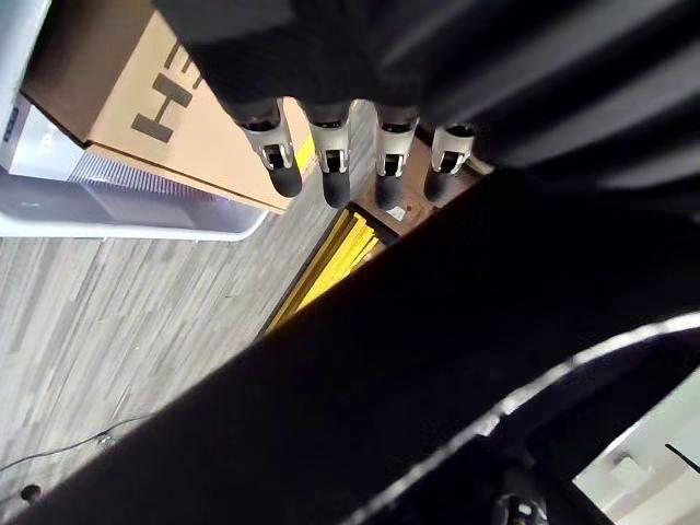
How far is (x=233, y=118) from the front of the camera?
100 millimetres

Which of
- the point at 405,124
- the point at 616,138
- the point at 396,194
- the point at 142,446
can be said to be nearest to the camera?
the point at 616,138

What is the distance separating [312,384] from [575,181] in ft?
0.211

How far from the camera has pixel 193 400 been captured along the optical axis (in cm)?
7.3

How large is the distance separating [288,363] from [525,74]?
6.5 cm

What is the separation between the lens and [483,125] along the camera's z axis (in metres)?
0.062

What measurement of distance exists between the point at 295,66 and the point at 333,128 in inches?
2.20

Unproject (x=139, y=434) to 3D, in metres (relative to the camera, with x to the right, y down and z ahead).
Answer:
(-0.053, 0.037, 0.083)

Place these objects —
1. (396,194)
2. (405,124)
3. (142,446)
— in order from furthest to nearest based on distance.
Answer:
(396,194) > (405,124) > (142,446)

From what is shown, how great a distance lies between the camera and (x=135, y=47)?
0.266 meters

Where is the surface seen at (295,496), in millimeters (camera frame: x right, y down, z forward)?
(-11, 37, 60)

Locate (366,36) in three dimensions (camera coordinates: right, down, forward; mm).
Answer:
(2, -42, 58)

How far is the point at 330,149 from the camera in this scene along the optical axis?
14.7 centimetres

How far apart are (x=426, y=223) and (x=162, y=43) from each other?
31.2 cm

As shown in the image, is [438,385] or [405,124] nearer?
[438,385]

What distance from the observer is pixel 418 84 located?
0.063 m

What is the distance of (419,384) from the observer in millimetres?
63

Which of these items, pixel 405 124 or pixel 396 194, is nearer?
pixel 405 124

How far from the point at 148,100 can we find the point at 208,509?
1.107ft

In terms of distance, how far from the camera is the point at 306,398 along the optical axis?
6.5 centimetres

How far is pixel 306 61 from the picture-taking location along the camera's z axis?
0.068m

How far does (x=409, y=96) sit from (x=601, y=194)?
0.139ft

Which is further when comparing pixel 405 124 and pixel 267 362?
pixel 405 124
